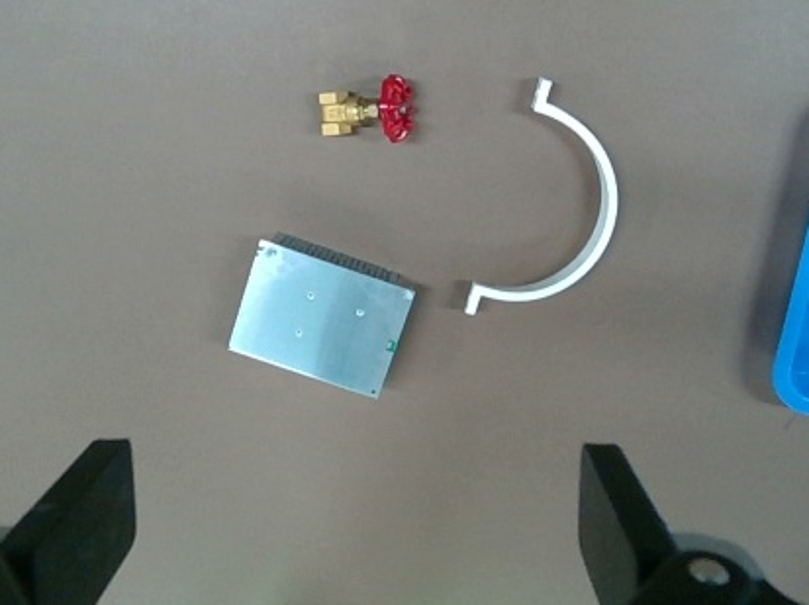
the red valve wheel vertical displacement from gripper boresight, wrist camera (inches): up 4.2
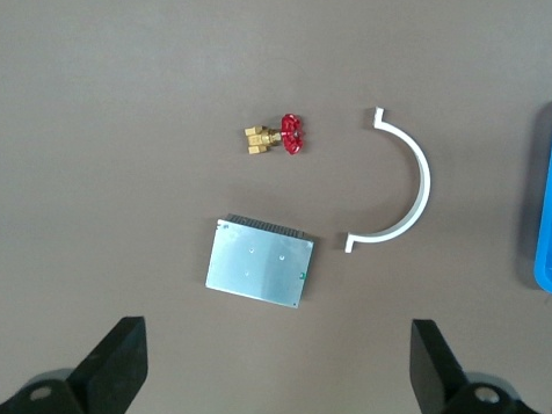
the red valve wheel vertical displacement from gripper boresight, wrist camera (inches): up 3.2
